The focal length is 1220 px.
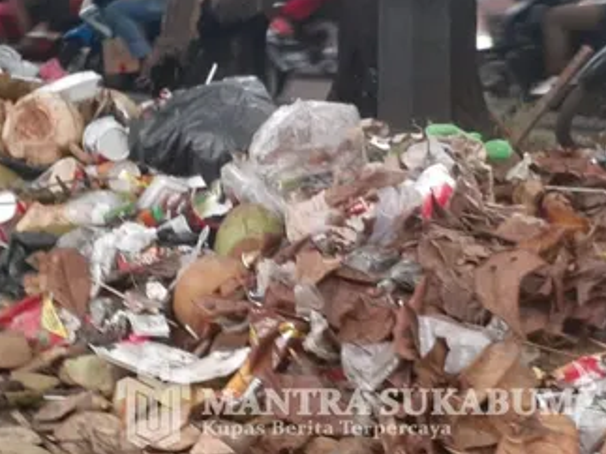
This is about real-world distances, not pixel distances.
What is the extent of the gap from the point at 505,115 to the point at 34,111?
362 cm

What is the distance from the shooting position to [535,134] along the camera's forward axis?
741cm

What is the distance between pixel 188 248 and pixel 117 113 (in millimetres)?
1283

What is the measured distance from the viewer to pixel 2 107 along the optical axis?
5337 millimetres

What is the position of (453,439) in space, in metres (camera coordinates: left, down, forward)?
(-0.38, 0.54, 3.05)

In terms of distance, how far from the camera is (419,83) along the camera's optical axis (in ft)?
18.8

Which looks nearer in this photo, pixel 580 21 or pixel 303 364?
pixel 303 364

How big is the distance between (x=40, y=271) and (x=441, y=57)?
235 centimetres

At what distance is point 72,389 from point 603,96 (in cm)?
421

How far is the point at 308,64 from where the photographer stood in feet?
28.8

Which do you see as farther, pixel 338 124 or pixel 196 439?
pixel 338 124

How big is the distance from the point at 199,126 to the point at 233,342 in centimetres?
153

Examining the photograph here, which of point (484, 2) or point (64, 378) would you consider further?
point (484, 2)

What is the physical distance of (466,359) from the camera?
3.27 metres

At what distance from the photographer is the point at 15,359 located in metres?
3.90

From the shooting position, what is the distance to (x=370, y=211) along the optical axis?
13.3 ft

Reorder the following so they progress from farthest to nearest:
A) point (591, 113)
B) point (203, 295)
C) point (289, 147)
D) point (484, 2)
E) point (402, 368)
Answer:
point (484, 2), point (591, 113), point (289, 147), point (203, 295), point (402, 368)

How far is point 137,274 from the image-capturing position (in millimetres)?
4194

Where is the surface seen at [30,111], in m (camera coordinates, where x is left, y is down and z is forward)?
(1.15, -0.49, 5.19)

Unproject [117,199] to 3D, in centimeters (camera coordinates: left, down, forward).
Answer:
(72, -11, 477)

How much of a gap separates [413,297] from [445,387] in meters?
0.34

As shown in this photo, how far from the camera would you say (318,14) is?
348 inches

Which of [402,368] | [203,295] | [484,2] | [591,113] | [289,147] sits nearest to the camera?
[402,368]
